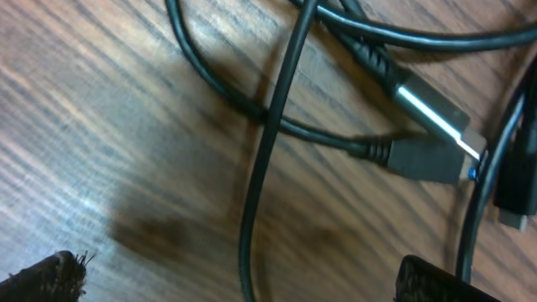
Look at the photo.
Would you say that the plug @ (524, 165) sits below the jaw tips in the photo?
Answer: No.
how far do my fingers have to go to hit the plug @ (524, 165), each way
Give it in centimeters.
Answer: It's 9.3 centimetres to the right, 2.4 centimetres up and 2.3 centimetres forward.
